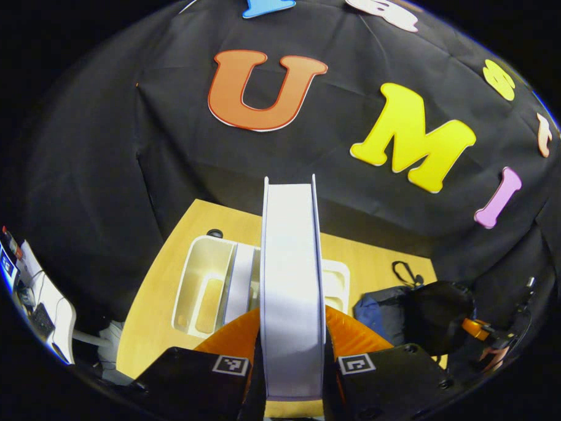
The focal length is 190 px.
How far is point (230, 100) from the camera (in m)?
0.377
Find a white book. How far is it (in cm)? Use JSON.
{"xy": [292, 297], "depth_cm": 10.0}
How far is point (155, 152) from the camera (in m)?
0.489
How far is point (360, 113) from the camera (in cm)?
39.7
